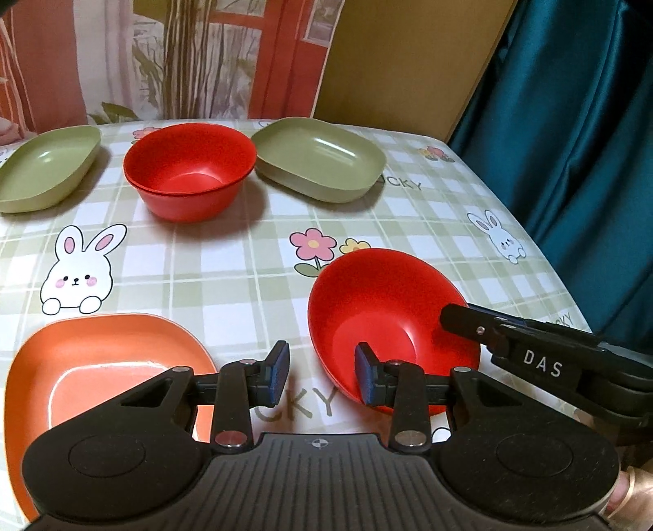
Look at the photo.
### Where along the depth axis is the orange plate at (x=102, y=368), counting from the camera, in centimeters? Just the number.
15.1

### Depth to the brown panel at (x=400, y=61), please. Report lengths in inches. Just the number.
16.9

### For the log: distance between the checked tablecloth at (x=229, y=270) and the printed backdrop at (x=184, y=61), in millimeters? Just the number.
375

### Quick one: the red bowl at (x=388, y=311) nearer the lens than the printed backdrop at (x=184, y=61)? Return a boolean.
True

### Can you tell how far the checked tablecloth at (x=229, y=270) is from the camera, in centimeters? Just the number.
23.6

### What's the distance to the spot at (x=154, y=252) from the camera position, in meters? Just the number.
0.226

